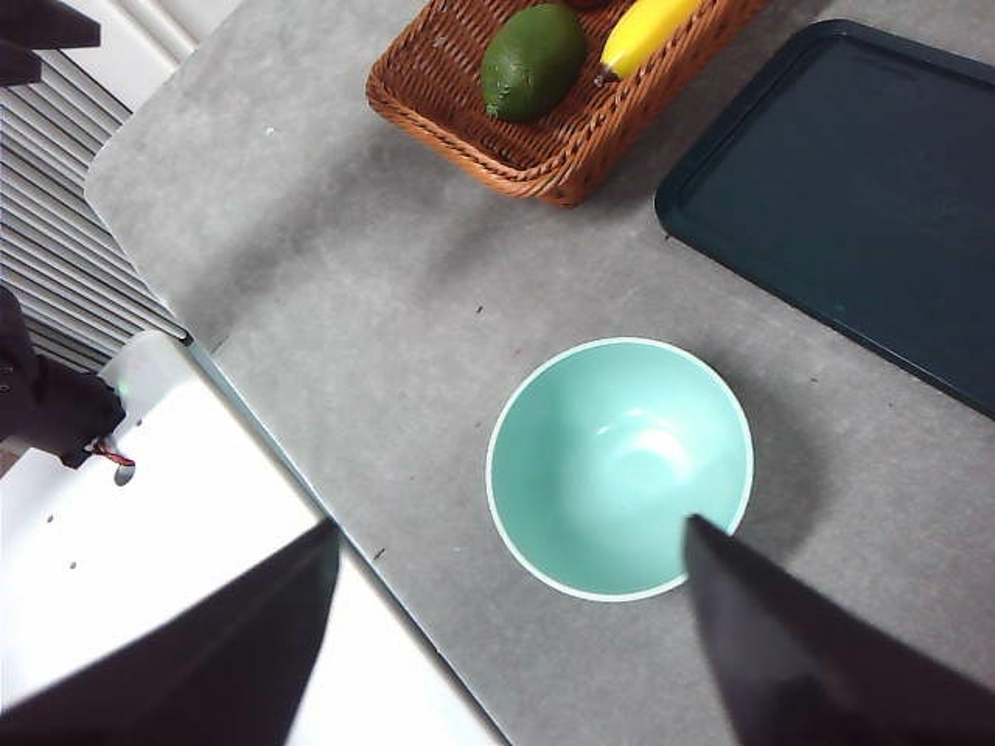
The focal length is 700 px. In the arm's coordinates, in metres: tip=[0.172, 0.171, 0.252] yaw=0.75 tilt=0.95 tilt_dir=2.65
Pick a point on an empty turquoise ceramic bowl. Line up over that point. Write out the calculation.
Empty turquoise ceramic bowl: at (619, 468)
Spot straight below the gripper: (725, 675)
Offset right in the picture ≈ -0.037 m
Offset up in the picture ≈ 0.098 m
Picture right, in the arm's axes = (cos(yaw), sin(yaw)) = (cos(0.75), sin(0.75)) = (0.732, 0.682)
Picture up, in the arm's axes = (-sin(yaw), cos(yaw)) = (-0.682, 0.732)
Move = offset right × picture right + offset up × picture up = -0.037 × (0.732, 0.682) + 0.098 × (-0.682, 0.732) = (-0.094, 0.047) m
Goal = tip + move = (0.172, 0.171) + (-0.094, 0.047) = (0.078, 0.218) m
Length of the move = √((-0.094)² + 0.047²) = 0.105 m
Lined up before moving (within 0.02 m)? 0.105 ≥ 0.02, so no
